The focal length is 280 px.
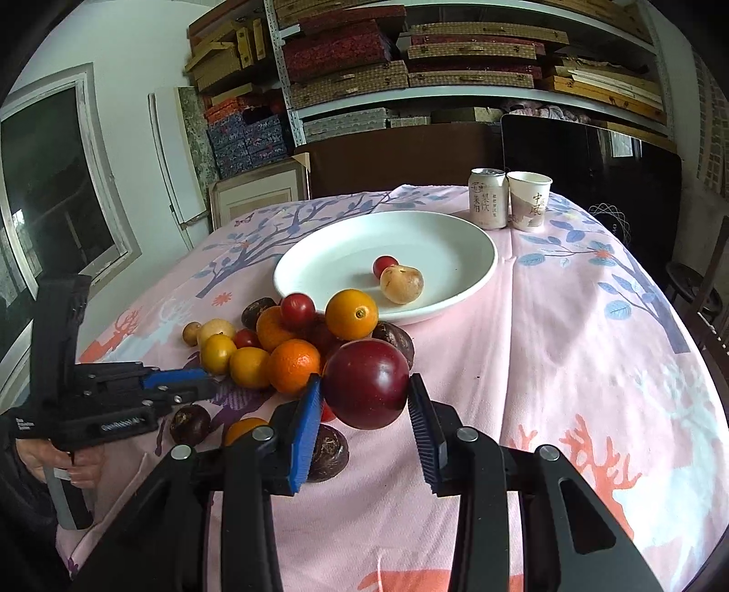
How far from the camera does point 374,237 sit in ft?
1.305

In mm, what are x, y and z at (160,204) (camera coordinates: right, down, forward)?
(-1071, -556, 1092)

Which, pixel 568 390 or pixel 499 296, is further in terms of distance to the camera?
pixel 499 296

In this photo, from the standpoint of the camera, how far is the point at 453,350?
0.730 ft

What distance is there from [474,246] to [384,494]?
0.926ft

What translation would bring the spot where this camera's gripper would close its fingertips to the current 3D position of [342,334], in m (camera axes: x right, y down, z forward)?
(-0.018, -0.021, 0.061)

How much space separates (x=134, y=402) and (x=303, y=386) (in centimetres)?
12.0

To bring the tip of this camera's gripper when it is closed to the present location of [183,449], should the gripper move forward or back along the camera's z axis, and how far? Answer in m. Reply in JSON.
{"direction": "back", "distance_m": 0.066}

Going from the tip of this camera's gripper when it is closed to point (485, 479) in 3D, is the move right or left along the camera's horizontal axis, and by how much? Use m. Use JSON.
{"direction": "right", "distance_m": 0.028}

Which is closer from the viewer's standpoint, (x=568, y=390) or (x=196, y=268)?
(x=568, y=390)

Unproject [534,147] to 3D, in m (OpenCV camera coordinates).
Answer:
(0.632, -0.616, 0.784)

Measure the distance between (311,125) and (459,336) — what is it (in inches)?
50.87

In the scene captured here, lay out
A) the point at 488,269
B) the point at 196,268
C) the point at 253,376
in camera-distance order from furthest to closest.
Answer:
the point at 196,268 > the point at 488,269 > the point at 253,376

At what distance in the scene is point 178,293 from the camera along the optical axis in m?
0.404

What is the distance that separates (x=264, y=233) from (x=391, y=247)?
0.991 feet

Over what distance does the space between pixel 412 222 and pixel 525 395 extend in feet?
0.981

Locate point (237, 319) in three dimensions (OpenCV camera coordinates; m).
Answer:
(-0.155, 0.009, 0.313)

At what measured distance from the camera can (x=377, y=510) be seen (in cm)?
13.2

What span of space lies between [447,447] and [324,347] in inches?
5.85

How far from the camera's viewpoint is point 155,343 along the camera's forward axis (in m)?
0.306

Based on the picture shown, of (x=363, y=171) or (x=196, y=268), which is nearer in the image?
(x=196, y=268)

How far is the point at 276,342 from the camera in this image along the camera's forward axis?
0.743ft

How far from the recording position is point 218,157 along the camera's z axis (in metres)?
1.319

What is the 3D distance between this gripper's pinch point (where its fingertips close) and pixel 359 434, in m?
0.068

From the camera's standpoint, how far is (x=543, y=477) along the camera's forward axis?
0.178ft

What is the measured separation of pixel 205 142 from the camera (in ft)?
4.058

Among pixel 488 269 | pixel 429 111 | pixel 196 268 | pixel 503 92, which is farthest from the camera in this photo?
pixel 429 111
